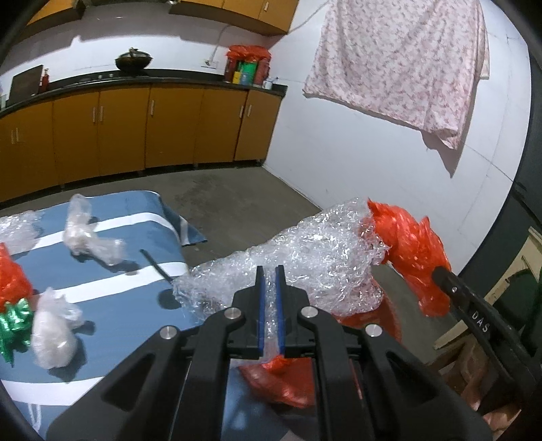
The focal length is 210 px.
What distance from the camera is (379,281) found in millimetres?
1087

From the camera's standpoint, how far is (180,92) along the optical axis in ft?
3.846

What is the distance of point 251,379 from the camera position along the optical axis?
0.170 meters

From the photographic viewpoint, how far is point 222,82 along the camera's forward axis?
130.7cm

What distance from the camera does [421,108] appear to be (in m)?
0.831

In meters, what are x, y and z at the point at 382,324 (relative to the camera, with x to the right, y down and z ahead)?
(0.188, 0.172, 0.281)

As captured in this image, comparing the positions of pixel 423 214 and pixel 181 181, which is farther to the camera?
pixel 181 181

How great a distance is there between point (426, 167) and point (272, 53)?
1850 millimetres

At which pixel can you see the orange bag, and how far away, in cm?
(410,244), 17.1 cm

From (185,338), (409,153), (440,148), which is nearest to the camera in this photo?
(185,338)

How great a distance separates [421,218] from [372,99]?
0.808 metres

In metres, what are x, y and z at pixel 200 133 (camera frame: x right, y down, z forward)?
(-0.554, -0.697, 1.476)

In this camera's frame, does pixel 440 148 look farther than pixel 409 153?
No

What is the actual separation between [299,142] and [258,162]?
558 mm

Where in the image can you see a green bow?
(14, 322)

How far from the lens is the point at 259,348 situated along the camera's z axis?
6.5cm

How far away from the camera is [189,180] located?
59.70 inches

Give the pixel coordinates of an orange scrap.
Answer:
(10, 278)

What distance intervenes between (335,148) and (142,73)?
66.64 inches

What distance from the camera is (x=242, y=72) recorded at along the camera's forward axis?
1564 mm
